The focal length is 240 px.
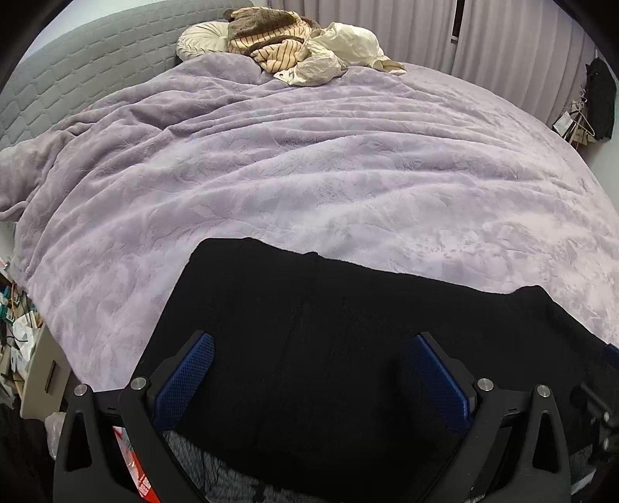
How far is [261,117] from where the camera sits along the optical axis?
1.107 ft

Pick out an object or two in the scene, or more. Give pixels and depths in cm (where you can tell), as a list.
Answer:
- striped brown fabric (263, 42)
- dark garment (599, 104)
- lavender blanket (309, 174): 24.9 cm
- grey headboard (77, 77)
- round cream pillow (201, 39)

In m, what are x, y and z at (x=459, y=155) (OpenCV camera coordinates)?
(0.227, -0.165, 0.284)

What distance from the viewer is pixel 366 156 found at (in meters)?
0.273

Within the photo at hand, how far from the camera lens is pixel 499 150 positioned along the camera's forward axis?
0.309 metres

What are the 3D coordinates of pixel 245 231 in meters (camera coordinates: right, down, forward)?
(-0.057, -0.030, 0.206)

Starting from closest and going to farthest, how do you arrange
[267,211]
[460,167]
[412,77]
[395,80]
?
1. [267,211]
2. [460,167]
3. [395,80]
4. [412,77]

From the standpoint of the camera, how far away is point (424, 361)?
3.68 inches

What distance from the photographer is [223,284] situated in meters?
0.148

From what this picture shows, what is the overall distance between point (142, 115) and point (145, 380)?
0.456m

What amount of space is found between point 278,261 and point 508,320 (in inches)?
7.18

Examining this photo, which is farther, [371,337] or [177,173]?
[177,173]

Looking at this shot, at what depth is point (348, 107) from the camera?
384mm

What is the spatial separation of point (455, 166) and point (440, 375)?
12.52 inches

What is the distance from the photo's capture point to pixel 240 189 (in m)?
0.226

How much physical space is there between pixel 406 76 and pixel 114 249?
0.990 metres

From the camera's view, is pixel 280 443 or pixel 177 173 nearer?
pixel 280 443

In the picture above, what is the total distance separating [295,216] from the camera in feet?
0.718
